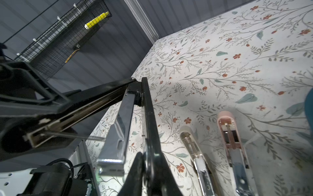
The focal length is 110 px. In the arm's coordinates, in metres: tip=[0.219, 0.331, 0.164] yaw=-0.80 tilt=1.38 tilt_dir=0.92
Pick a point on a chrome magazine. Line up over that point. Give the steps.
Chrome magazine: pixel (118, 129)
Where the gripper would land: (149, 158)
Gap right in the image: about -0.004 m
Gap up in the image: about 0.011 m
Image right, in the arm's axes = (cos(yaw), sin(yaw)) = (cos(-0.80), sin(-0.80)) = (0.697, -0.717)
Image up, in the arm's axes = (-sin(yaw), cos(yaw)) = (0.717, 0.697)
Move = gap right * image right + gap up * image up = -0.004 * (0.697, -0.717) + 0.011 * (0.717, 0.697) = (0.005, 0.011) m
New position = tip + move = (0.219, 0.331) + (0.005, 0.011) = (0.224, 0.342) m
Length of the move = sqrt(0.005^2 + 0.011^2) = 0.012 m
Lined up already (within 0.02 m)? 0.012 < 0.02, so yes
